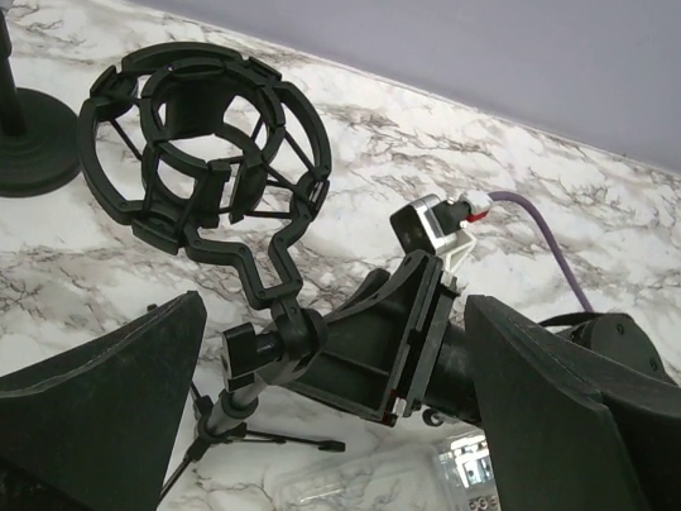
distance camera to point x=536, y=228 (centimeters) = 63.8
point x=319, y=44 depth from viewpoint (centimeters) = 62.8
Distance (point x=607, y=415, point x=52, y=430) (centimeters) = 8.0
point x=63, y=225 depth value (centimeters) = 42.8
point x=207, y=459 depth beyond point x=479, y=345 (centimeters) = 25.4
